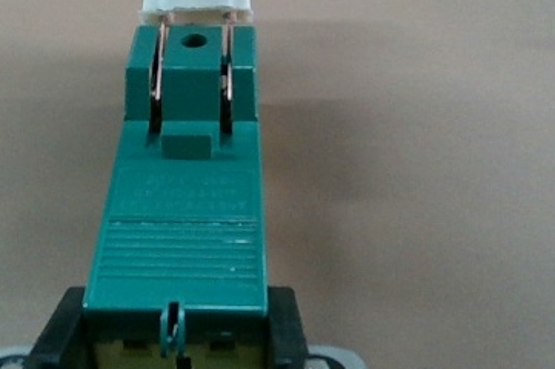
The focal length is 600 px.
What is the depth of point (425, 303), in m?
0.170
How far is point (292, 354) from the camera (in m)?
0.125
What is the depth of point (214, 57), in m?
0.187
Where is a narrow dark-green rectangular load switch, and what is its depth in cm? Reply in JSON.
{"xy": [177, 289], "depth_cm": 14.1}
